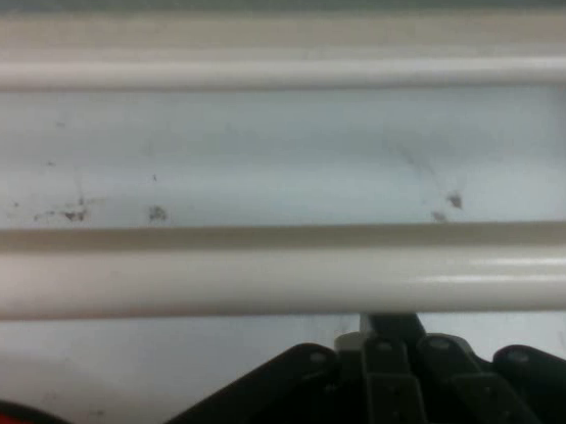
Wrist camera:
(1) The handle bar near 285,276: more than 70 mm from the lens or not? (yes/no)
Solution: yes
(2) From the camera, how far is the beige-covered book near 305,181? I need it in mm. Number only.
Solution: no beige-covered book in this image
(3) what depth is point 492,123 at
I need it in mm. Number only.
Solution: 270
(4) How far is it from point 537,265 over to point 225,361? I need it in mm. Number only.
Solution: 131
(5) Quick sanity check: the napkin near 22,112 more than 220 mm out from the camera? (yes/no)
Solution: no napkin visible
